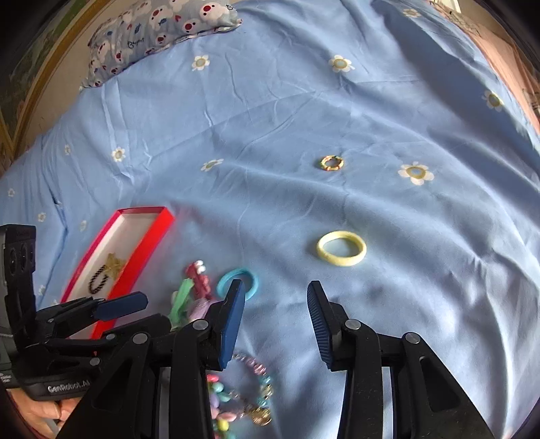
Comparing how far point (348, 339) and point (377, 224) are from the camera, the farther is point (377, 224).
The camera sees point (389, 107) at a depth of 281 mm.
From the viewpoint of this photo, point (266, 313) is 155 mm away.
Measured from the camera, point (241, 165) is 315 mm away.
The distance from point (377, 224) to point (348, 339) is 116 mm.
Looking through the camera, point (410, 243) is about 139 mm away.
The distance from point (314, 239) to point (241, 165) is 197 mm.
